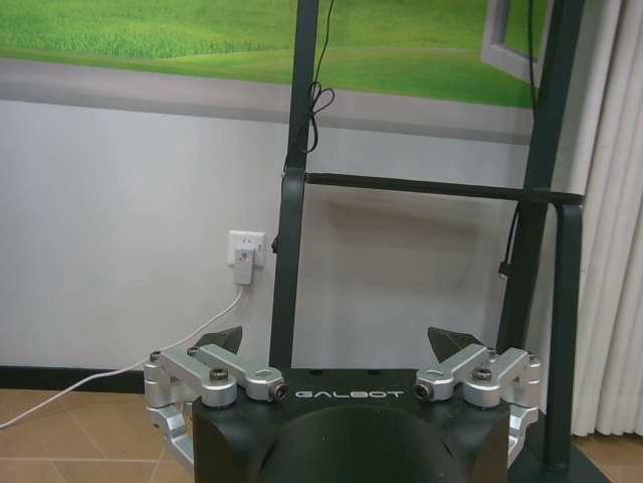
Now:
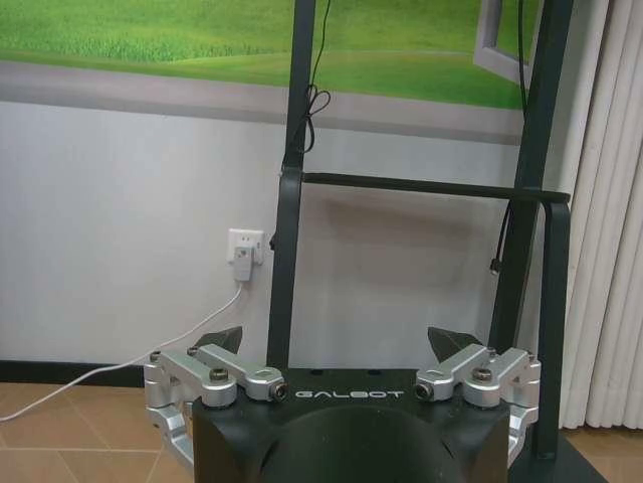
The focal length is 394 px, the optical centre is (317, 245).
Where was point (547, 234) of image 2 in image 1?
[558, 237]
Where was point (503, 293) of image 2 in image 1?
[512, 297]
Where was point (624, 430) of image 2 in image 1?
[635, 438]
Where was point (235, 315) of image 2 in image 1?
[235, 319]
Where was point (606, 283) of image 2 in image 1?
[617, 287]
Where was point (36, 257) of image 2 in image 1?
[32, 259]
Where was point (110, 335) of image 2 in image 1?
[107, 339]
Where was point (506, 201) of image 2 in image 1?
[515, 203]
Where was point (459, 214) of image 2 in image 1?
[466, 216]
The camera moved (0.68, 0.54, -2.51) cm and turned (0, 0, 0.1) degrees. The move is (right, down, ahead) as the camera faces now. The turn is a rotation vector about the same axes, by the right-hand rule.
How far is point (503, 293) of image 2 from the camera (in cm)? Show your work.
Same point in image 1: (512, 297)
Lens distortion: small
Corrected for the turn = (512, 297) rotated by (0, 0, -0.1) degrees = (512, 297)
Parallax in x = 512 - 503 = 9 px, too small to triangulate
Depth by eye ≈ 90.5 cm
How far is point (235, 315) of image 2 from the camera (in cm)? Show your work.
Same point in image 1: (235, 319)
Lens distortion: small
Corrected for the turn = (235, 319) rotated by (0, 0, -0.1) degrees = (235, 319)
Parallax in y = 319 - 315 = 4 px, too small to triangulate
Depth by eye ≈ 101.2 cm
